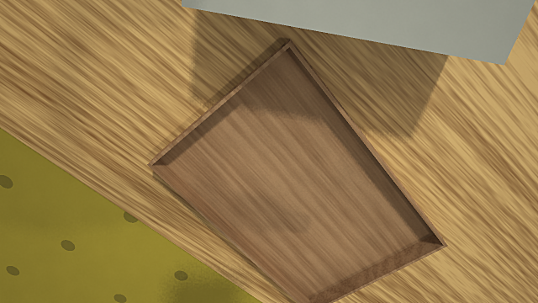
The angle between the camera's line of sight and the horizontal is 65°.
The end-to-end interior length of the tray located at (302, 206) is 13 centimetres.
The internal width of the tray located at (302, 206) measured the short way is 9 centimetres.
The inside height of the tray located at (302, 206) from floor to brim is 1 centimetre.
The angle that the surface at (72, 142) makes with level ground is 0°.
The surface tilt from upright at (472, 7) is 90°.
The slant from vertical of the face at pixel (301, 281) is 90°.
